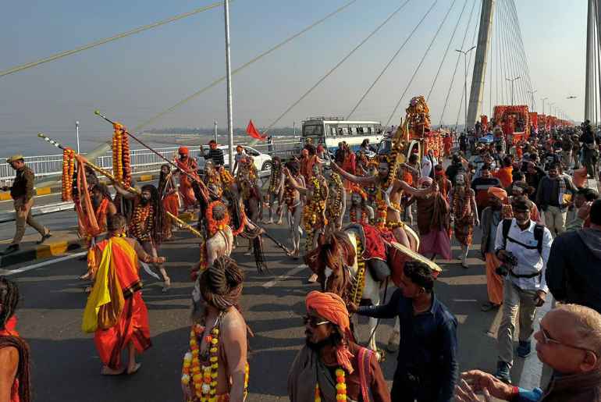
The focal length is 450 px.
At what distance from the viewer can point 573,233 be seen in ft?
11.9

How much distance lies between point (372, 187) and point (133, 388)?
4141 mm

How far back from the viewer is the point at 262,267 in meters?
8.48

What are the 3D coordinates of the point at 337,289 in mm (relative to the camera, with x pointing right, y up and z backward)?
(314, -753, -3818)

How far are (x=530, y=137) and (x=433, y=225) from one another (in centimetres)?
2712

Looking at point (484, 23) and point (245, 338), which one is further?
point (484, 23)

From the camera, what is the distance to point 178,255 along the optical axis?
9.50 metres

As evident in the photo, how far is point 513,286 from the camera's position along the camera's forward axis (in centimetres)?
476

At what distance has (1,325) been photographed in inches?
103

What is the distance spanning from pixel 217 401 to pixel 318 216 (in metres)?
5.31

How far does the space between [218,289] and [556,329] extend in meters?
1.85

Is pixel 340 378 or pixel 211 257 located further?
pixel 211 257

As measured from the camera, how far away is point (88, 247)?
805 centimetres

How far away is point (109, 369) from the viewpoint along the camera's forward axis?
4.80 m

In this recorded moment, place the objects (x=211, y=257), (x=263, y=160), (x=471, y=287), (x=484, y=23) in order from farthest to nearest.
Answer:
(x=484, y=23) → (x=263, y=160) → (x=471, y=287) → (x=211, y=257)

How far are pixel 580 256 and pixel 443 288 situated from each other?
3.92 meters

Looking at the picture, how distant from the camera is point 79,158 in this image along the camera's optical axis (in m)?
6.18

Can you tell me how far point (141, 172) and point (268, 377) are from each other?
66.7 ft

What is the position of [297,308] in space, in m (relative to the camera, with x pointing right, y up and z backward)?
(-0.04, -1.57, -6.57)

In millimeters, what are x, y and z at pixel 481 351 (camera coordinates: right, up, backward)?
(2084, -1737, -5207)

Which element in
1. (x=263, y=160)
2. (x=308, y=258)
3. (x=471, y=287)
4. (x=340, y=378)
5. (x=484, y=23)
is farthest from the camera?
(x=484, y=23)

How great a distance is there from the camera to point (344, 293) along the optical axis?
391cm

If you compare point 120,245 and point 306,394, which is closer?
point 306,394
